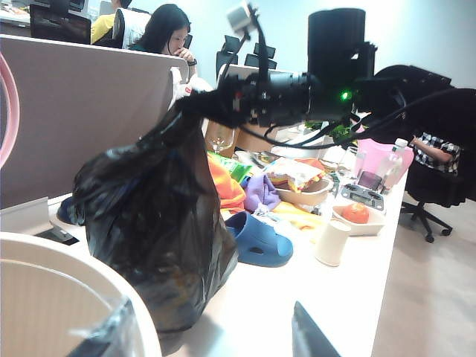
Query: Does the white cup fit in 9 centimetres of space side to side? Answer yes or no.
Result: yes
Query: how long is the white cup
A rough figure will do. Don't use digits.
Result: eleven centimetres
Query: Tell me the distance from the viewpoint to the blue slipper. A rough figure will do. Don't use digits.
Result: seventy-five centimetres
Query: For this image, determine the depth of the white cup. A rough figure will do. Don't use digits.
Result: eighty-one centimetres
